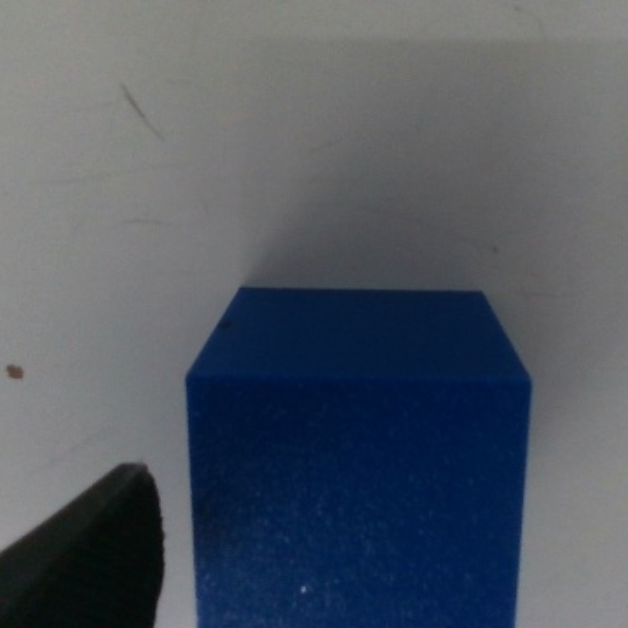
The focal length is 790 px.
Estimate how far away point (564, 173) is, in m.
0.156
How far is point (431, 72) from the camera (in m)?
0.151
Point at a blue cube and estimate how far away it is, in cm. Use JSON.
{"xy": [356, 386], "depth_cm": 11.8}
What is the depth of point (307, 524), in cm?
12.4
